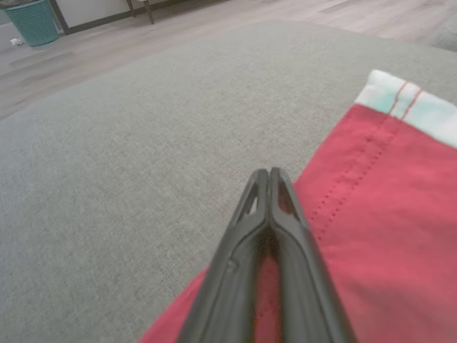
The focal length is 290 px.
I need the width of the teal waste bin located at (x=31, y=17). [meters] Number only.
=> 0.21
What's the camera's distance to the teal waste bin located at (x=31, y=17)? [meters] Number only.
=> 1.66
